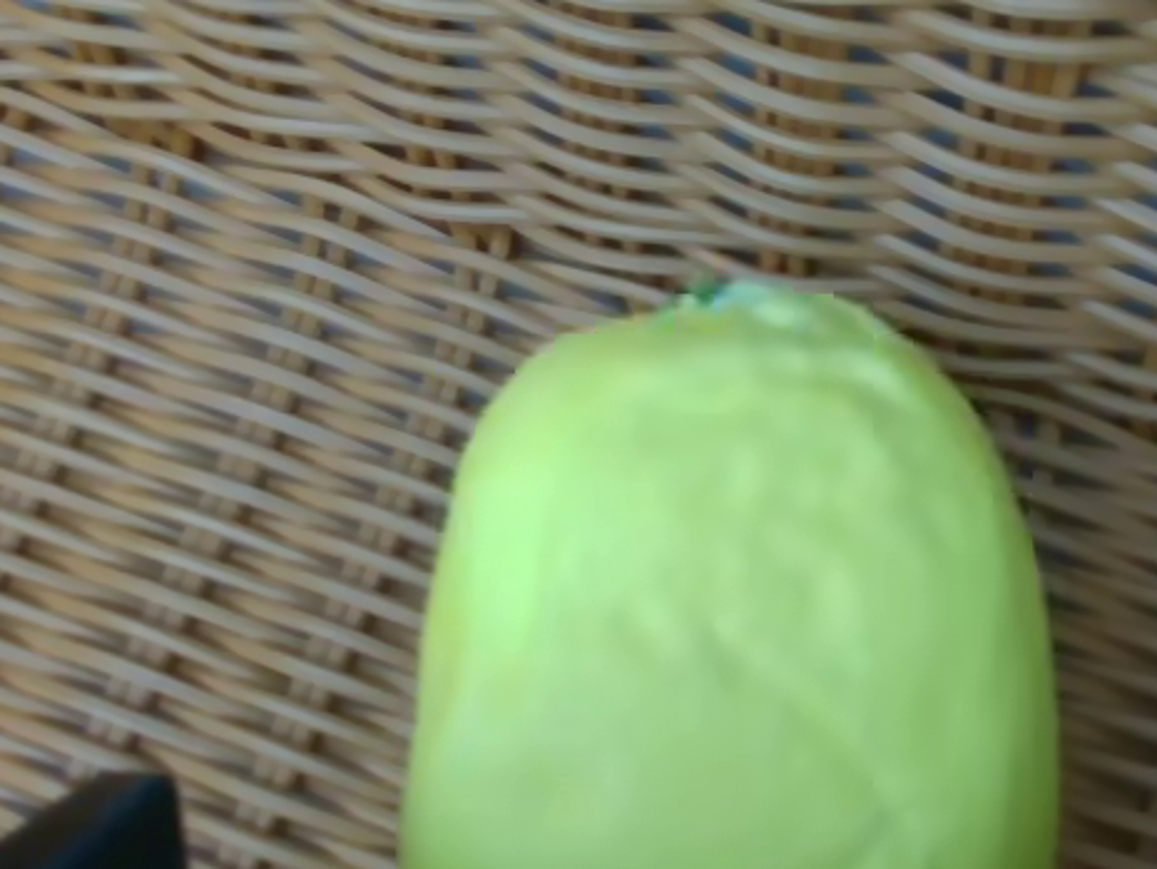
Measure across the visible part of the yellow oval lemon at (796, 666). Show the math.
Actual size ≈ 5.6 cm
Endpoints: (421, 666), (1051, 666)
Size in the image = 1051 - 421 = 630 px
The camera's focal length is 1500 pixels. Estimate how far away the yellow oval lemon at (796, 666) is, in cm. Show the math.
Depth = focal length · actual size / size in the image = 1500 · 5.6 / 630 = 13.3 cm
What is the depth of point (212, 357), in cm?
19.6
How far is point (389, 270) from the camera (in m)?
0.198
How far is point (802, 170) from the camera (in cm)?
17.2
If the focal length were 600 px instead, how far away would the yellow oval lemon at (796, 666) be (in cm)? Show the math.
Depth = focal length · actual size / size in the image = 600 · 5.6 / 630 = 5.3 cm
